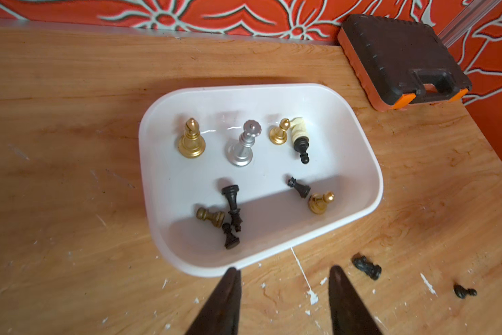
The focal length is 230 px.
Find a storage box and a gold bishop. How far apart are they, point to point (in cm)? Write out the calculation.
Storage box: pixel (271, 219), depth: about 26.6 cm
Gold bishop: pixel (191, 141), depth: about 24.4 cm
Offset in the image plane: about 12.0 cm
Depth offset = 26.6 - 24.4 = 2.2 cm
Distance = sqrt(offset in the image plane^2 + depth offset^2) = sqrt(12.0^2 + 2.2^2) = 12.2 cm
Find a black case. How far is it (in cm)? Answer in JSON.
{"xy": [398, 52], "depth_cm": 43.9}
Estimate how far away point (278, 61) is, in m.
0.392
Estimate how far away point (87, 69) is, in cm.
26.7
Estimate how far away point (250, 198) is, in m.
0.267
